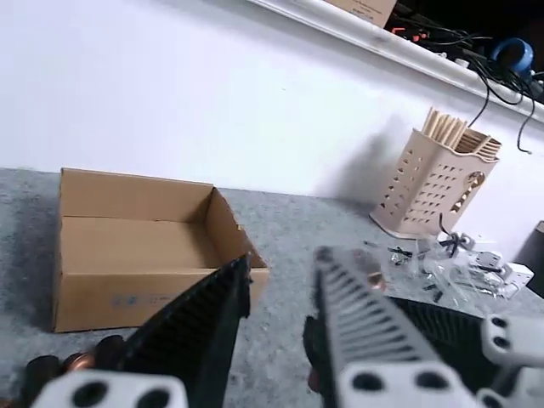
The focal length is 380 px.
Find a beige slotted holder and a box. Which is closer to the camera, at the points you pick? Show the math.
Beige slotted holder: at (442, 183), depth ≈ 60.7 cm
Box: at (136, 247), depth ≈ 36.9 cm
Compare the depths: 36.9 < 60.7
Closer to the camera: box
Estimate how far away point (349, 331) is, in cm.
9.4
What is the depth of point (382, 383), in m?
0.08
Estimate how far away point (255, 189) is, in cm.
58.9
